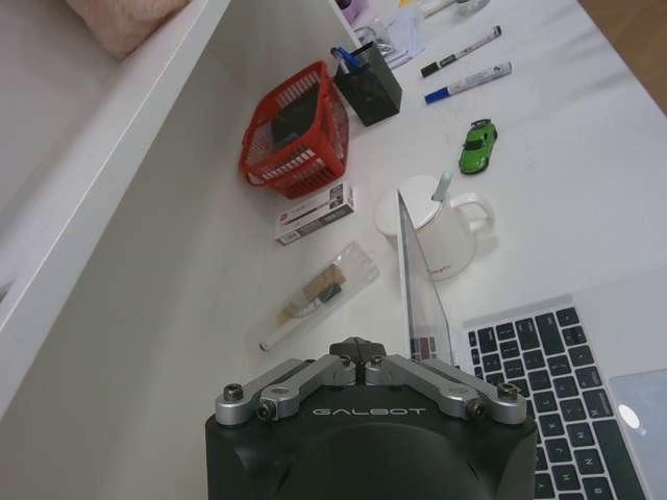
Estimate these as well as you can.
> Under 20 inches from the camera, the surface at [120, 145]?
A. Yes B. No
A
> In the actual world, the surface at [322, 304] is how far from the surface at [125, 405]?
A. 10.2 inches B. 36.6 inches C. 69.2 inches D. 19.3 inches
A
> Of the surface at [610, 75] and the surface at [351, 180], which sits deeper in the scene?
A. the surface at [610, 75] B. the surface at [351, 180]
B
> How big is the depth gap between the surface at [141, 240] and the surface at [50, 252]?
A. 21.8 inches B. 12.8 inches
B
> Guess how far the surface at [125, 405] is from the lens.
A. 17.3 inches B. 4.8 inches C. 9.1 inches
A
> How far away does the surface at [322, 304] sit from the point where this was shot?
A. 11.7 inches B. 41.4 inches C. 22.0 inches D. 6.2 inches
C
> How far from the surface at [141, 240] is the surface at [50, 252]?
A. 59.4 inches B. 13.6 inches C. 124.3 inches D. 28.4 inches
B
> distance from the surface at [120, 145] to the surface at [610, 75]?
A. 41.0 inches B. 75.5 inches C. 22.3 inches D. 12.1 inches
C
